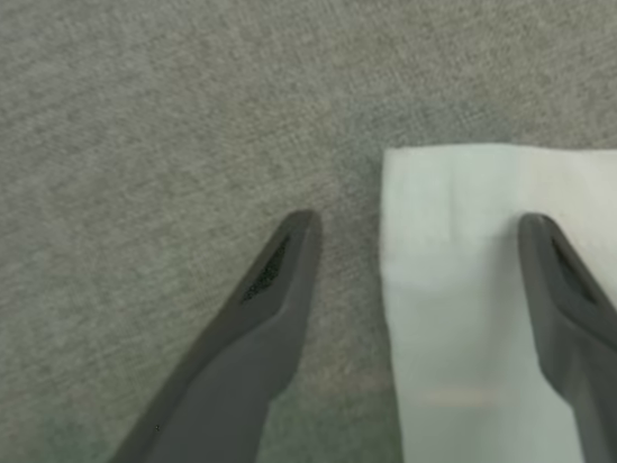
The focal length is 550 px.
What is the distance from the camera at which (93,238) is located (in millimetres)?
105

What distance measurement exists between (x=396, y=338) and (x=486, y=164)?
37mm

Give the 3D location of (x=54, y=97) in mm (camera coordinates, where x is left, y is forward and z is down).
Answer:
(46, 108, -25)

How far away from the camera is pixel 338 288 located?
10.2 centimetres

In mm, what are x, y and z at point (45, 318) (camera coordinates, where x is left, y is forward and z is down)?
(45, 104, 15)

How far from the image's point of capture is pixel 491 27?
103mm

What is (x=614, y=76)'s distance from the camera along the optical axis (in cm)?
10.0

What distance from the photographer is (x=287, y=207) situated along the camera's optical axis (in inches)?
4.04

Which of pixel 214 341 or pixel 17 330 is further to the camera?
pixel 17 330

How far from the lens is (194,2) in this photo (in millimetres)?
108

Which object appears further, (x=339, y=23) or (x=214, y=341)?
(x=339, y=23)

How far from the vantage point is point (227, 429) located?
0.249 feet

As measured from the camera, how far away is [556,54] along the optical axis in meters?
0.101

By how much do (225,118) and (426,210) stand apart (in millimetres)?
41

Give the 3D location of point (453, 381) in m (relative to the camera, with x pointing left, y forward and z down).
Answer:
(-0.026, 0.098, 0.027)

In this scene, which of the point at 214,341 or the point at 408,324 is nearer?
the point at 214,341

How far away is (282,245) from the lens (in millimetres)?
95

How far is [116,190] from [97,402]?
0.037 metres

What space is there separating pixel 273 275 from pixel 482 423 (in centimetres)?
4.6
